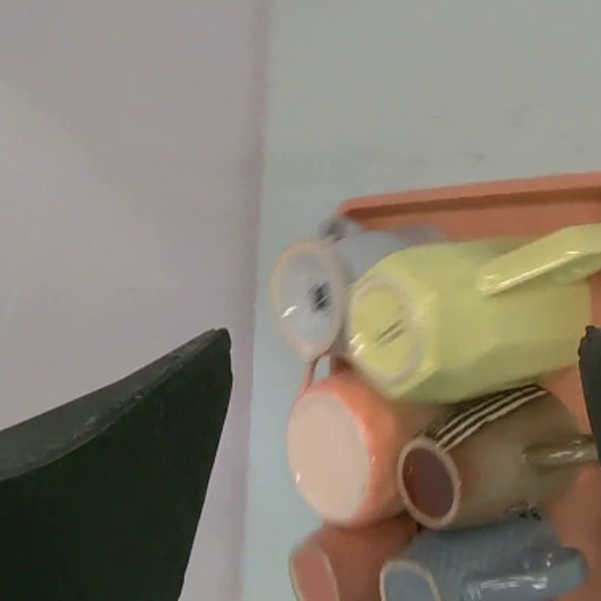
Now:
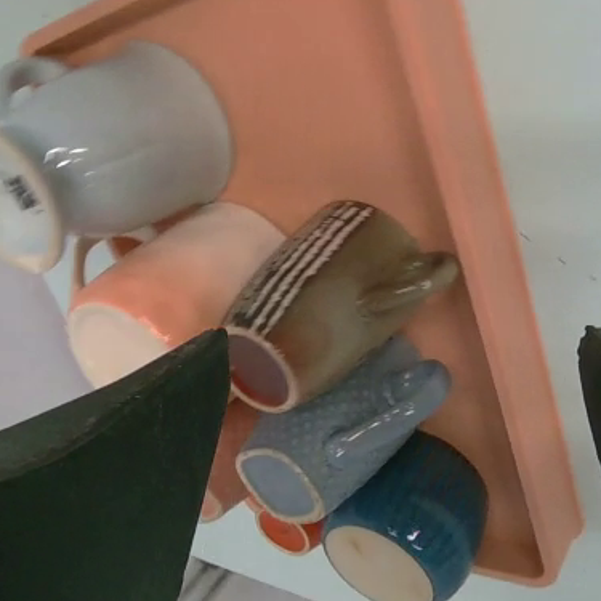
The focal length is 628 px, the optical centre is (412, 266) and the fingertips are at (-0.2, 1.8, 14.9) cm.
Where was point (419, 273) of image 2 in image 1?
[576, 447]
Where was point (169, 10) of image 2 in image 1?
[454, 211]
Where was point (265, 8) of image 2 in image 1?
[526, 230]
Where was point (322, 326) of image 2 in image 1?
[490, 459]
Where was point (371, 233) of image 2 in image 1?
[542, 407]
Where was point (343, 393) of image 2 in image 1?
[491, 545]
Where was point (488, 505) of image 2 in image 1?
out of view
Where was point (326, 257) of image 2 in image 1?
[504, 412]
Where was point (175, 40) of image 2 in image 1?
[451, 231]
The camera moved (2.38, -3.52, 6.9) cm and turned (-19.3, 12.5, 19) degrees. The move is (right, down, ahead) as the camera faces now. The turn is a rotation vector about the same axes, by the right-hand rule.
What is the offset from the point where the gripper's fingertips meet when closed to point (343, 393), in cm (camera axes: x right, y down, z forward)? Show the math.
Same point in image 1: (491, 545)
Lens distortion: small
Without the rotation = (491, 545) rotated by (19.3, -12.5, -19) degrees = (399, 303)
Shift in y = 303 - 393 = -90 px
Pixels from centre = 303 - 266 = 37 px
Depth = (focal length · move down - pixels from centre · move ahead) / shift = (628 · (-3.52) - 37 · 6.9) / (-90) = (-2210.56 - 255.3) / (-90) = -2465.86 / (-90) = 27.4 cm
Right of the camera = (x - centre x) · depth / focal length = (343 - 412) · 27.4 / 628 = -3.0 cm
Down from the camera = (y - centre y) · depth / focal length = (393 - 266) · 27.4 / 628 = 5.5 cm
From the fingertips = (right, down, depth) - fingertips = (-3.0, 5.5, 27.4) - (-0.2, 1.8, 14.9) = (-2.8, 3.7, 12.5) cm
Between the fingers? no
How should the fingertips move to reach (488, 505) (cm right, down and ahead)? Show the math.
Same point in image 1: out of view, so can't triangulate
Depth ≈ 34.9 cm
Right of the camera = (x - centre x) · depth / focal length = (488 - 412) · 34.9 / 628 = 4.2 cm
Down from the camera = (y - centre y) · depth / focal length = (505 - 266) · 34.9 / 628 = 13.3 cm
From the fingertips = (right, down, depth) - fingertips = (4.2, 13.3, 34.9) - (-0.2, 1.8, 14.9) = (4.4, 11.5, 20.0) cm
Between the fingers? no
